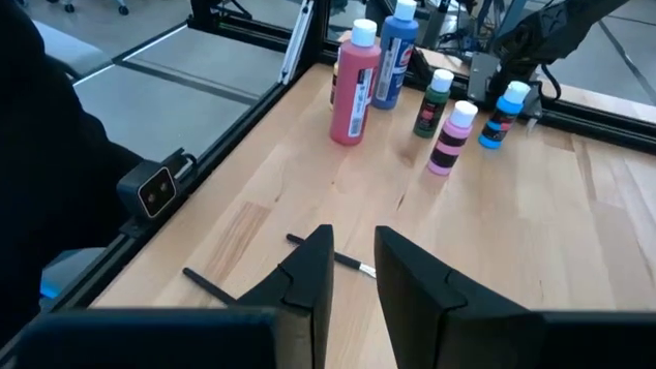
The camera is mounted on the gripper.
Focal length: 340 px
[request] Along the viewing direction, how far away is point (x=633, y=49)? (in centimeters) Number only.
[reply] 326.7
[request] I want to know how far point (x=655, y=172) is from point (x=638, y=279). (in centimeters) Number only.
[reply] 24.8
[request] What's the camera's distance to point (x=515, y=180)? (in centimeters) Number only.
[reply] 47.1
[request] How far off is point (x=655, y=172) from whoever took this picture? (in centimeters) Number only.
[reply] 51.7
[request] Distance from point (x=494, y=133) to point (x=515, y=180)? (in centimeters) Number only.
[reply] 7.8
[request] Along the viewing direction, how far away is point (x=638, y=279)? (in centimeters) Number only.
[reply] 37.4
